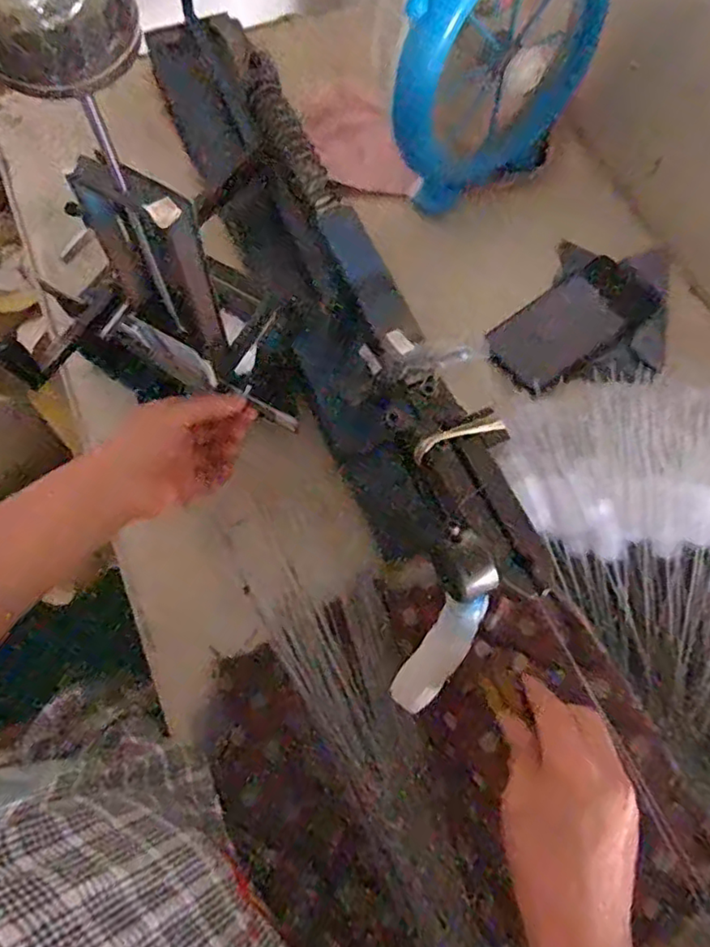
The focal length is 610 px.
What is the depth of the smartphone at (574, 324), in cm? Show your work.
Edge pixels: (510, 380), (641, 277)
Real span across the line of sight ≈ 15.7 cm
Span in the image = sqrt((641 - 510)^2 + (380 - 277)^2) = 167 px
Depth = focal length * real span / span in the image = 610 * 15.7 / 167 = 57.3 cm
